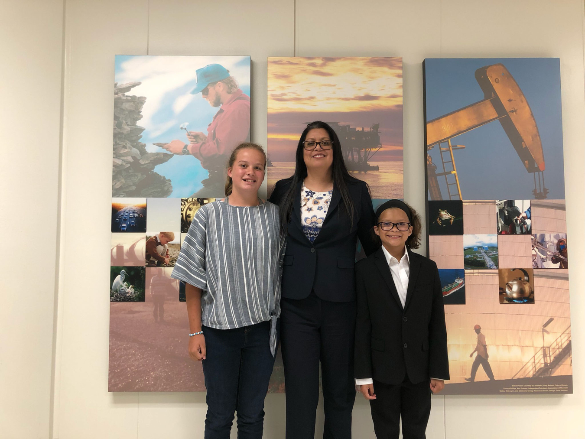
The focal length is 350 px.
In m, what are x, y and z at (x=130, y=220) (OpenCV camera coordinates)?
(-1.02, 0.01, 2.20)

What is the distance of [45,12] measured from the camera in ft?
7.28

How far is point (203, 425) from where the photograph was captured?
2.18m

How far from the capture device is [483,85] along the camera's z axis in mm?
2232

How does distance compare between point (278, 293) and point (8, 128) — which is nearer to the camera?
point (278, 293)

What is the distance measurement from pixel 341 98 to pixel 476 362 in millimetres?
1849

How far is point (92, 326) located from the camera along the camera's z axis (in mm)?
2221

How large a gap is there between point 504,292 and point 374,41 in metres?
1.80

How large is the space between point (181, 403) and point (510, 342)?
2.08 metres

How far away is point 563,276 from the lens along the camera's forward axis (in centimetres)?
219

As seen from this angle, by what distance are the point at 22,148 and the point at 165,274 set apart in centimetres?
118

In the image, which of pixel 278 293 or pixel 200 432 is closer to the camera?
pixel 278 293

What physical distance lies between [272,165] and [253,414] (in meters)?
1.39

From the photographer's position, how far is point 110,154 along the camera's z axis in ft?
7.48

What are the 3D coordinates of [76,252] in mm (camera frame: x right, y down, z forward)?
(-1390, 215, 2248)

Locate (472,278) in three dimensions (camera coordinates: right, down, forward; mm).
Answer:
(1127, 370, 2188)

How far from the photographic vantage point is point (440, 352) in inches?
65.6

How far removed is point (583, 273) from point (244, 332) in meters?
2.18

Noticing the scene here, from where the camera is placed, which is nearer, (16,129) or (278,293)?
(278,293)

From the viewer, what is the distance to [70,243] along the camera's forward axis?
2252mm

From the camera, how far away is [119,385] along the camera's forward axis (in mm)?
2145
